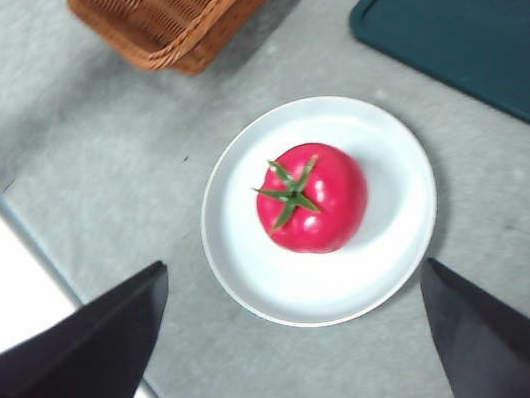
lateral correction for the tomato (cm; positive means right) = 1.1
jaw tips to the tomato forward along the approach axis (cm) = 17.6
